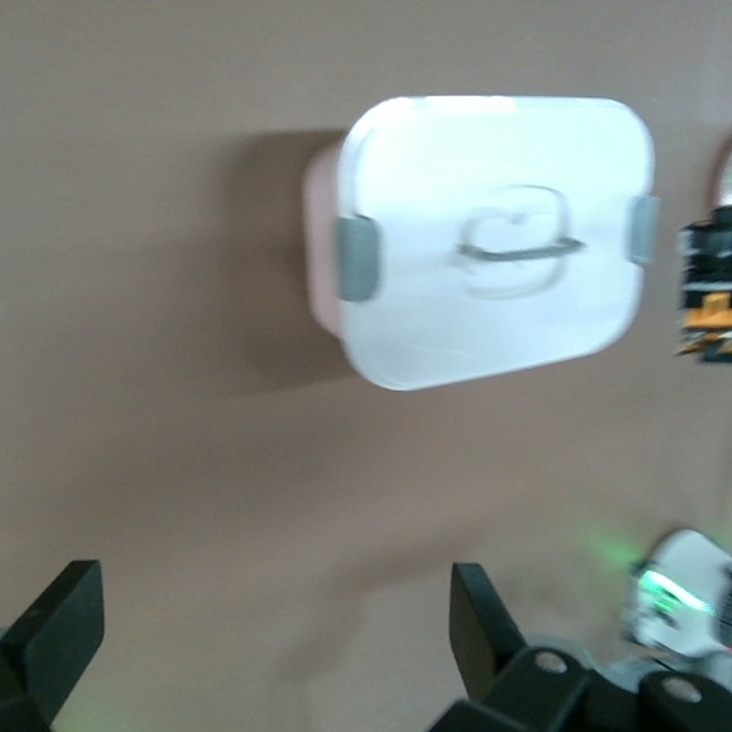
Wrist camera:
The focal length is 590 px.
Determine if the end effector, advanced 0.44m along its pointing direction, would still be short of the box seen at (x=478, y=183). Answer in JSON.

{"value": false}

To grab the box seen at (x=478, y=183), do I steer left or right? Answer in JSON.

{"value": "right"}

